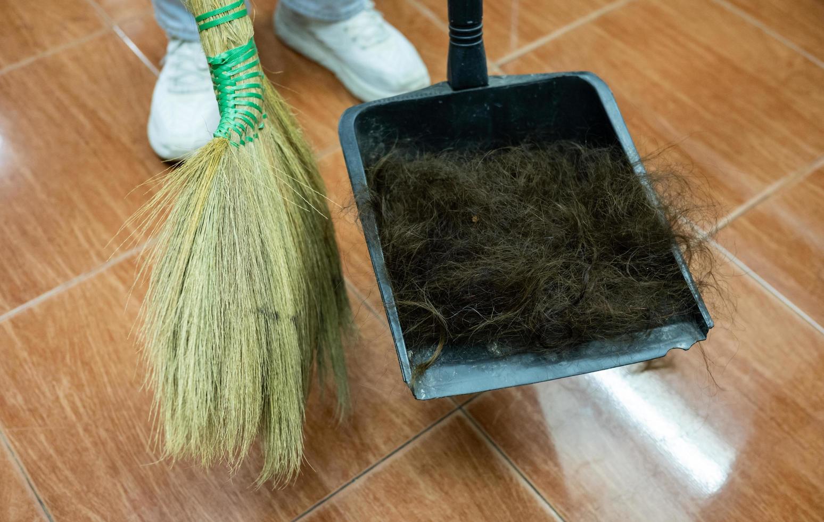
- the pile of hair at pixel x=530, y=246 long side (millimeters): 258
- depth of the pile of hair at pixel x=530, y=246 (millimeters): 862
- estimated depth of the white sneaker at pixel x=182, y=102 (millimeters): 1140
